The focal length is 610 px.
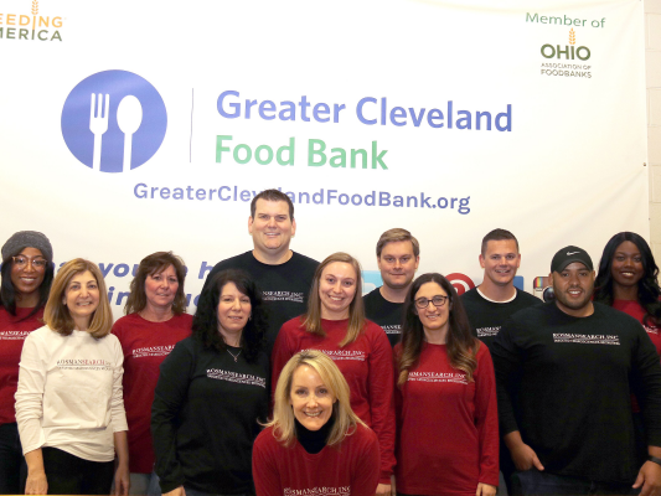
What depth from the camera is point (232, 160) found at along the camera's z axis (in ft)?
11.7

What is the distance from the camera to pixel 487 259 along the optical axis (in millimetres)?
3046

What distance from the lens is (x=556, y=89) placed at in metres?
3.76

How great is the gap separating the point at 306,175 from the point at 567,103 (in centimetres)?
168

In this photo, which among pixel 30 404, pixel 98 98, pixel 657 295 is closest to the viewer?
pixel 30 404

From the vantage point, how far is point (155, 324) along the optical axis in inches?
108

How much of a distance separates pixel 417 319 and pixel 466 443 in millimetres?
544

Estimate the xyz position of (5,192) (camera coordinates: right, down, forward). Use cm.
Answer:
(-182, -31, 343)

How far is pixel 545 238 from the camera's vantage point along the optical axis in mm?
3663

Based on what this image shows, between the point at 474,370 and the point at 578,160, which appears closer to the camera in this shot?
the point at 474,370

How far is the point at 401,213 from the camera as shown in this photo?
361cm

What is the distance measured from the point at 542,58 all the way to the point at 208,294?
2599mm

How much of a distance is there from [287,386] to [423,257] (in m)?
1.67

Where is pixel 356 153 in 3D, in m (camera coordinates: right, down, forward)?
(0.16, -0.56, 3.63)

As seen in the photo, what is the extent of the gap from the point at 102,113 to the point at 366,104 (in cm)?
154

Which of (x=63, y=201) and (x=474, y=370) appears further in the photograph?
(x=63, y=201)

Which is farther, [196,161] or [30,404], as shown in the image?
[196,161]

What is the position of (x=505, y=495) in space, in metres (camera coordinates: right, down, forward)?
(0.84, 1.19, 2.91)

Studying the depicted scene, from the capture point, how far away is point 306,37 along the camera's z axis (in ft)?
12.0

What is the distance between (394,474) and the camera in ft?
8.31

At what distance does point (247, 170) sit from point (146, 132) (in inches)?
24.2

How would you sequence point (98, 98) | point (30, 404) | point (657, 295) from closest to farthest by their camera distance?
point (30, 404)
point (657, 295)
point (98, 98)

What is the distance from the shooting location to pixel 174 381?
232 cm
